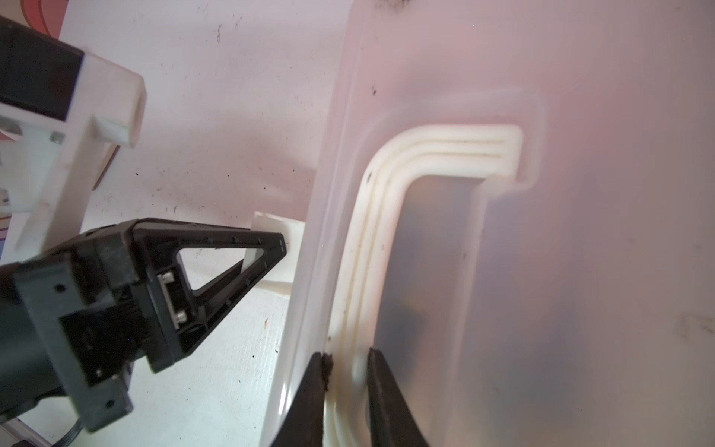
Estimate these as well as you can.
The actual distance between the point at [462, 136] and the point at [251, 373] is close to 10.1 inches.
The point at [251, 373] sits 9.5 inches from the camera.
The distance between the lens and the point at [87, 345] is 3.7 inches.
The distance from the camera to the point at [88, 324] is 3.9 inches.
